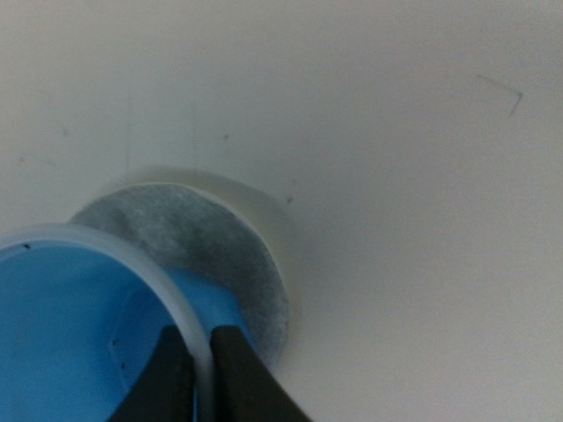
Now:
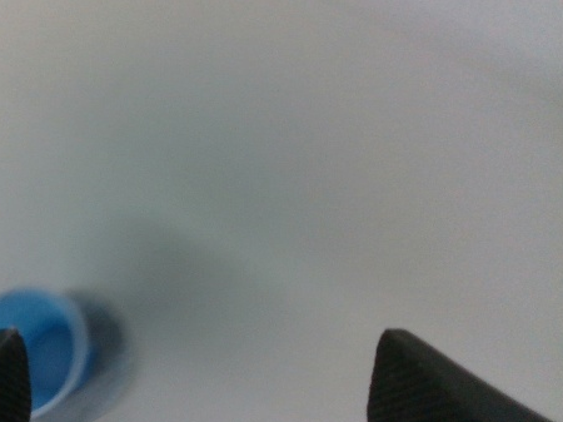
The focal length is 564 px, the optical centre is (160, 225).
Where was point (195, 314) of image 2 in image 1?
[400, 199]
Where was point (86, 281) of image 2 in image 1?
[154, 148]
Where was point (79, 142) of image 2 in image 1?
out of view
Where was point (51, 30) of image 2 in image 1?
out of view
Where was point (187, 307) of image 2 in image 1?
[378, 184]
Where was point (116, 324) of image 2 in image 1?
[227, 234]
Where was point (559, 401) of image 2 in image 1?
out of view
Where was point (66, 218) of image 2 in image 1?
[92, 15]
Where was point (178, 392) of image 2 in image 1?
[371, 360]
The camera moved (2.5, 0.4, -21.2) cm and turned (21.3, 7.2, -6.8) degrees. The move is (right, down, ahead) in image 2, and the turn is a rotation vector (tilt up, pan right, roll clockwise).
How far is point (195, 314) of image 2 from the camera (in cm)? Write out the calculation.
In image 1: (400, 199)
Lens distortion: small
Corrected for the turn = (400, 199) rotated by (-21.3, -7.2, 6.8) degrees = (320, 437)
Shift in x = 320 - 195 = 125 px
Pixels from centre = 320 - 160 = 160 px
Depth = (focal length × move right - pixels from centre × move ahead) / shift = (564 × 2.5 - 160 × (-21.2)) / 125 = (1410 - (-3392)) / 125 = 4802 / 125 = 38.4 cm
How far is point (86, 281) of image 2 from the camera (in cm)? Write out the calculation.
In image 1: (154, 148)
Lens distortion: small
Corrected for the turn = (154, 148) rotated by (-21.3, -7.2, 6.8) degrees = (78, 356)
Shift in y = 356 - 281 = 75 px
Pixels from centre = 356 - 225 = 131 px
Depth = (focal length × move down - pixels from centre × move ahead) / shift = (564 × 0.4 - 131 × (-21.2)) / 75 = (225.6 - (-2777.2)) / 75 = 3002.8 / 75 = 40.0 cm
